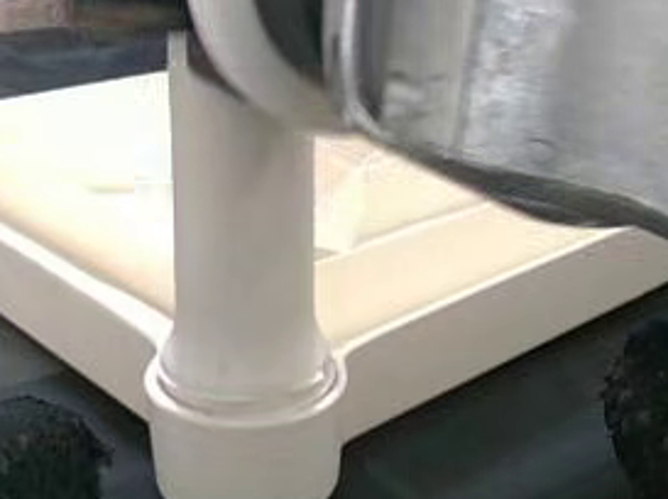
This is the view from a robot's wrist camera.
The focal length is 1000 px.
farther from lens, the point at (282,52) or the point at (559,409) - The point at (559,409)
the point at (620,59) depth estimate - 12.3 centimeters
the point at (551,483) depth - 29.2 centimeters
